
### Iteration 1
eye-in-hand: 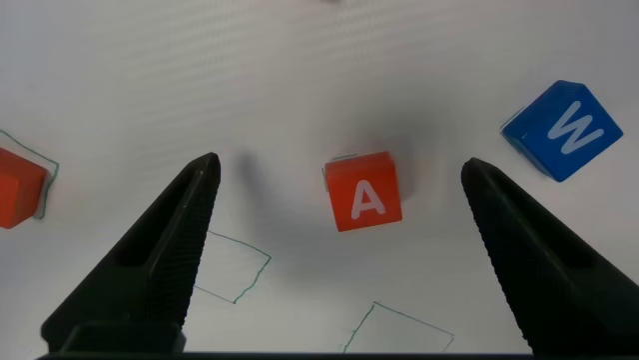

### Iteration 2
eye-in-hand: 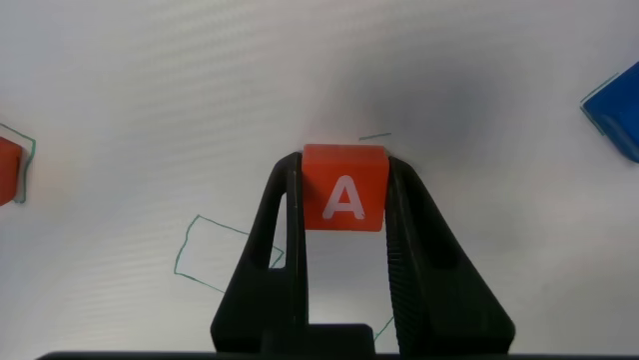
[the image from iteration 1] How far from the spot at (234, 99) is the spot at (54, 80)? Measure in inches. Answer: 3.1 inches.
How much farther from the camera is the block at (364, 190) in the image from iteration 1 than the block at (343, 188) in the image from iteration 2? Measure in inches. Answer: 1.0 inches.
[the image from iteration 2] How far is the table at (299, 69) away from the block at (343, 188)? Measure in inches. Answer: 1.7 inches.
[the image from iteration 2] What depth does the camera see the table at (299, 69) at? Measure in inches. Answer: 4.3 inches.
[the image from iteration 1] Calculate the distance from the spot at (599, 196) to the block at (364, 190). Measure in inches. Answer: 4.7 inches.
